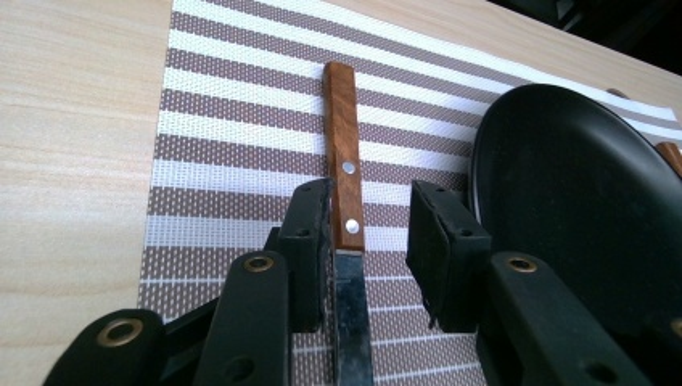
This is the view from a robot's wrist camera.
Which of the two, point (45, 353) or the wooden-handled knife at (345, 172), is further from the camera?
the wooden-handled knife at (345, 172)

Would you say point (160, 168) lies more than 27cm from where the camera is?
no

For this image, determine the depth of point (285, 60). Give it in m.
0.176m

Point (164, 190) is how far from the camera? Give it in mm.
128mm

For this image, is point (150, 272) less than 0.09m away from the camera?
no

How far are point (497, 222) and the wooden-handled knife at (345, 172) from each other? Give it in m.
0.085m

